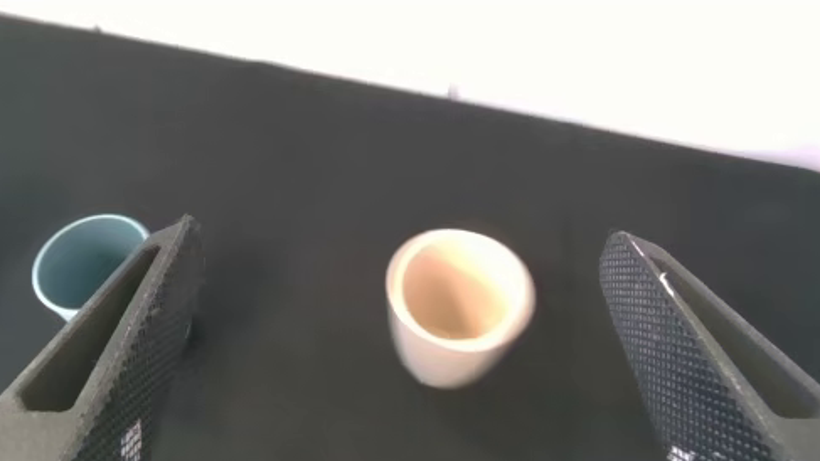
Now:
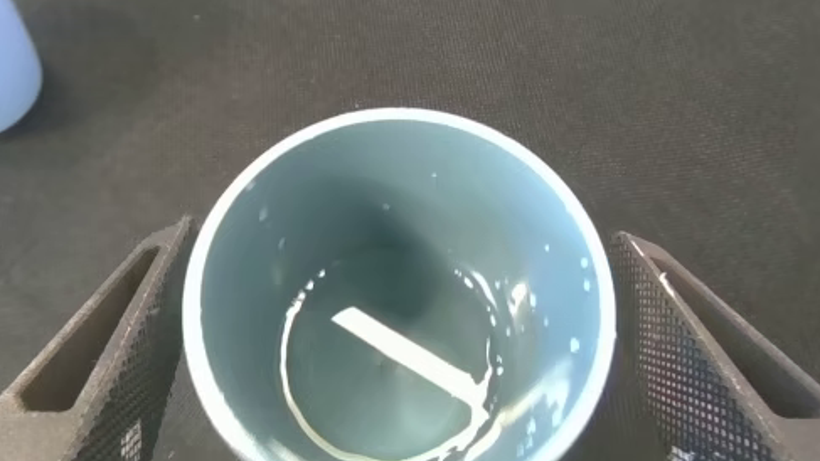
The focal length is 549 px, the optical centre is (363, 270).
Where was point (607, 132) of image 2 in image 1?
[246, 208]
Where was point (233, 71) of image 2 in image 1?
[69, 221]
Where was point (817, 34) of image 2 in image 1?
[341, 144]
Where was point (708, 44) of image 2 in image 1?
[292, 159]
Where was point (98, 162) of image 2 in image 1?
[7, 276]
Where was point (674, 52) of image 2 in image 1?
[276, 167]
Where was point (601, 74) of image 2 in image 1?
[243, 184]
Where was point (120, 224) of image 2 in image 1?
[21, 300]
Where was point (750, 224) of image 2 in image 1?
[311, 231]
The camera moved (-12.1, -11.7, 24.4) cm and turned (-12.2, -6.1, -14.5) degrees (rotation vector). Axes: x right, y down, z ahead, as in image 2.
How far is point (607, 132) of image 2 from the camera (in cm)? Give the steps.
Match in image 1: (246, 208)
Lens distortion: small
Without the rotation = (246, 208) rotated by (12.2, 6.1, 14.5) degrees = (336, 66)
Disparity in x = 336 - 607 = -271 px
Pixels from centre = 336 - 363 = -27 px
Depth = (focal length * move right - pixels from centre * move ahead) / disparity = (549 * (-12.1) - (-27) * 24.4) / (-271) = (-6642.9 - (-658.8)) / (-271) = -5984.1 / (-271) = 22.1 cm
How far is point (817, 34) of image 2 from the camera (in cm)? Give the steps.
Match in image 1: (341, 144)
Lens distortion: small
Without the rotation = (341, 144) rotated by (12.2, 6.1, 14.5) degrees = (450, 19)
Disparity in x = 450 - 817 = -367 px
Pixels from centre = 450 - 363 = 87 px
Depth = (focal length * move right - pixels from centre * move ahead) / disparity = (549 * (-12.1) - 87 * 24.4) / (-367) = (-6642.9 - 2122.8) / (-367) = -8765.7 / (-367) = 23.9 cm
